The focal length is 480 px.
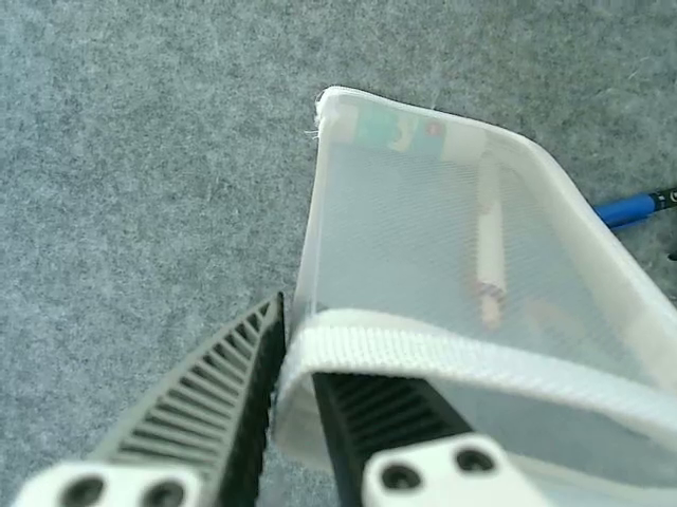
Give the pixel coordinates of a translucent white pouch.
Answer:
[455,265]

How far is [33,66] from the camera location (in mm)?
260

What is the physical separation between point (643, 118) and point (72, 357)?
0.342 meters

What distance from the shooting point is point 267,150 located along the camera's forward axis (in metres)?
0.263

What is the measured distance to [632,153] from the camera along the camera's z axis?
26.4cm

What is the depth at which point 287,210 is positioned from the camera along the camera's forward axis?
0.265m

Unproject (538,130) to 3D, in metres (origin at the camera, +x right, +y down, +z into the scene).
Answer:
(0.111, -0.069, 0.264)

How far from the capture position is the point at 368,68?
0.860 feet

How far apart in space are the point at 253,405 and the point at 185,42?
22.9cm

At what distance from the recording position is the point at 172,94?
262 mm

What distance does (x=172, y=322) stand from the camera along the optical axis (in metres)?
0.268

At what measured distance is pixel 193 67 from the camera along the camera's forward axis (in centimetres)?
26.1

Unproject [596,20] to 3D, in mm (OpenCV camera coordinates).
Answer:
(141, -129, 261)

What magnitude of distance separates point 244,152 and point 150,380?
0.138 m

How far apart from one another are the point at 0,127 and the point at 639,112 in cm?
35.0
